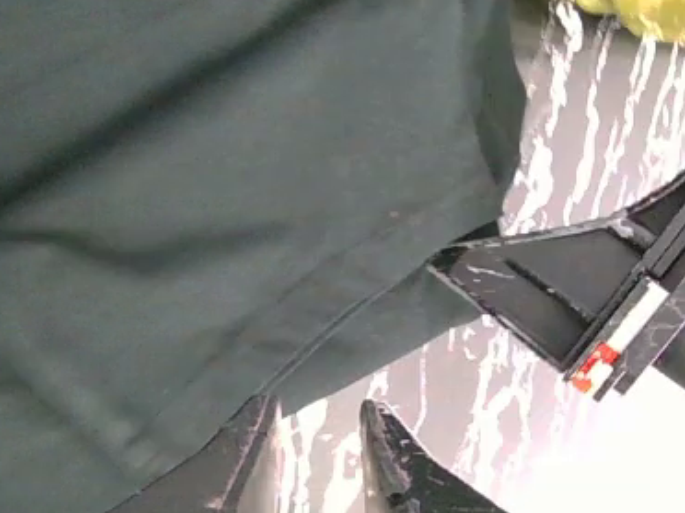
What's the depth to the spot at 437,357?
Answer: Seen from the camera, the spot at 437,357 lies at a depth of 0.38 m.
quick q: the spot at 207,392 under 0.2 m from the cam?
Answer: no
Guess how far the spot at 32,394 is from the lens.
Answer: The camera sees the spot at 32,394 at a depth of 0.21 m.
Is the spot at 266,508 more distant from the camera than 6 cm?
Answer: yes
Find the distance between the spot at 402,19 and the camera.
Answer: The camera is separated from the spot at 402,19 by 0.27 m.
